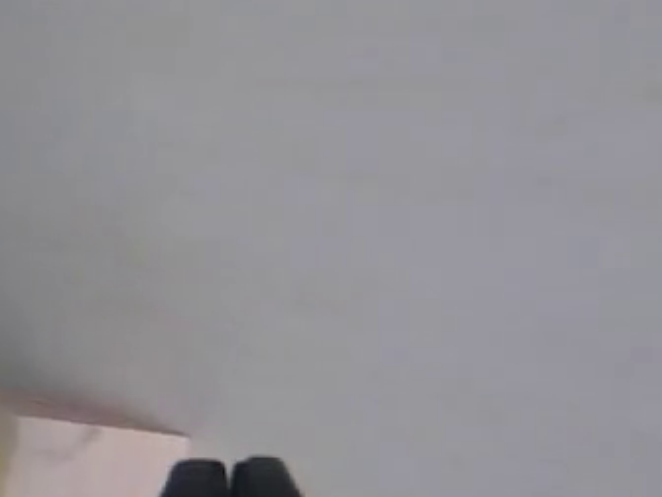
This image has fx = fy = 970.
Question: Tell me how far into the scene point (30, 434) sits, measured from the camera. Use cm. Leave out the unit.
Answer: 27.8

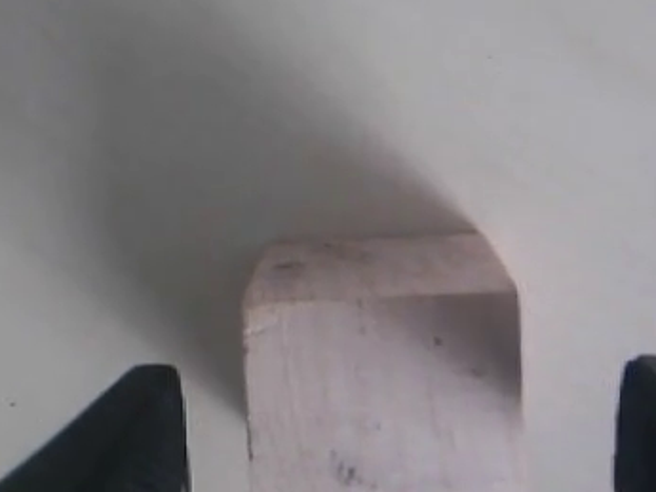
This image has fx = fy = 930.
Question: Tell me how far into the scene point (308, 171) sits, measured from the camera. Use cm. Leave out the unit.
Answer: 16.5

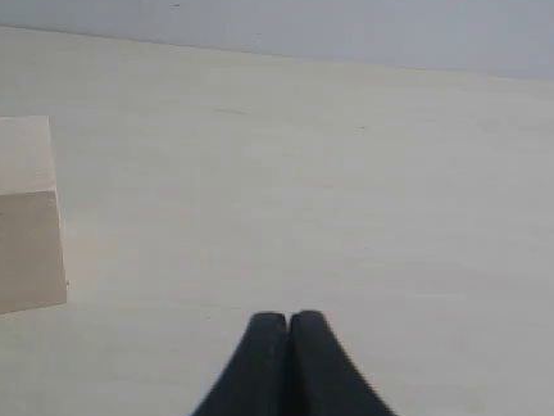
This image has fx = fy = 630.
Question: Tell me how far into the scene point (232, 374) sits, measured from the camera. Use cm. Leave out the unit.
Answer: 9.3

